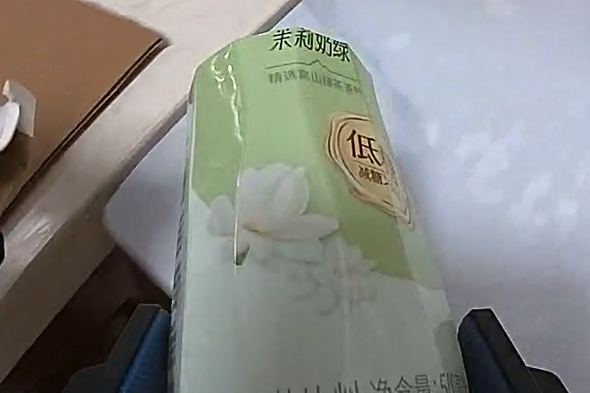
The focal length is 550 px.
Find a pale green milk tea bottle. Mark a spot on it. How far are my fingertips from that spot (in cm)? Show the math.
Where the fingertips would meet: at (316, 331), depth: about 12.9 cm
Pale green milk tea bottle: at (309, 269), depth: about 9.4 cm
Forward = object depth - fingertip depth = 9.4 - 12.9 = -3.5 cm
Right of the fingertips: about -0.1 cm
Down from the fingertips: about -2.1 cm
Straight-line distance = sqrt(forward^2 + right^2 + down^2) = sqrt((-3.5)^2 + (-0.1)^2 + (-2.1)^2) = 4.1 cm
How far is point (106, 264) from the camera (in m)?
0.28
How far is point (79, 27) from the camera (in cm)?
32.7
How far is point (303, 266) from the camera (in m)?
0.09
